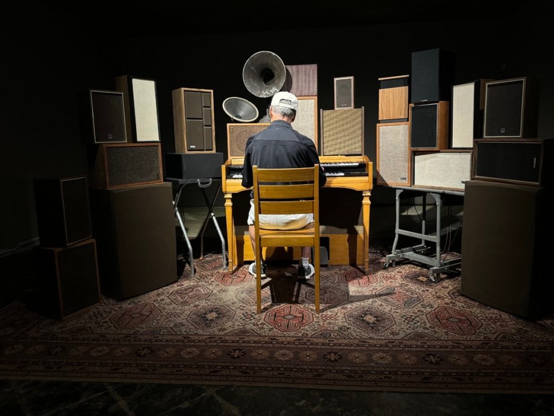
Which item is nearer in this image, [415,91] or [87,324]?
[87,324]

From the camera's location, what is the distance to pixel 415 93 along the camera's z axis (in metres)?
3.22

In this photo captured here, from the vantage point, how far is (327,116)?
3455 mm

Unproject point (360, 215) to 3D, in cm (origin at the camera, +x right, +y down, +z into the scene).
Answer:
(67, 6, 348)

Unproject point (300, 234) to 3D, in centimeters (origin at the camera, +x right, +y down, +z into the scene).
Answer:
(14, 16, 262)

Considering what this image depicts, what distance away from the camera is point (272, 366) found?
2.02 m

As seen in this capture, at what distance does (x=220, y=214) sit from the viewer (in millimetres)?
5829

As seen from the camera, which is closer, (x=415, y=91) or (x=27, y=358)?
(x=27, y=358)

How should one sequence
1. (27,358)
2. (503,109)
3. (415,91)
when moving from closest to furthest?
(27,358) → (503,109) → (415,91)

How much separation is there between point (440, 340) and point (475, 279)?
2.11 feet

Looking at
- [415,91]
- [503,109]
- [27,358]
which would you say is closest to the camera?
[27,358]

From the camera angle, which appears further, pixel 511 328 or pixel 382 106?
pixel 382 106

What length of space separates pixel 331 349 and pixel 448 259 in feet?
6.05

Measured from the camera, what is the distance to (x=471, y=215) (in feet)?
8.76

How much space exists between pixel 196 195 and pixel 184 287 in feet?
11.5

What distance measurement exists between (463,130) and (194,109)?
2.03m

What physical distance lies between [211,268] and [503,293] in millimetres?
2118

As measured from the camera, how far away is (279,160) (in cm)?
273

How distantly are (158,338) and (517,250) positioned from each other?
2.03 m

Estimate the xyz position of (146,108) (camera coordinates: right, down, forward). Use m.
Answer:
(-0.89, -0.68, 2.95)

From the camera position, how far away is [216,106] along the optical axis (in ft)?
20.0

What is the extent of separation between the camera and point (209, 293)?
2979 millimetres

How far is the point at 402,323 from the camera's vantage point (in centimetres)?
244
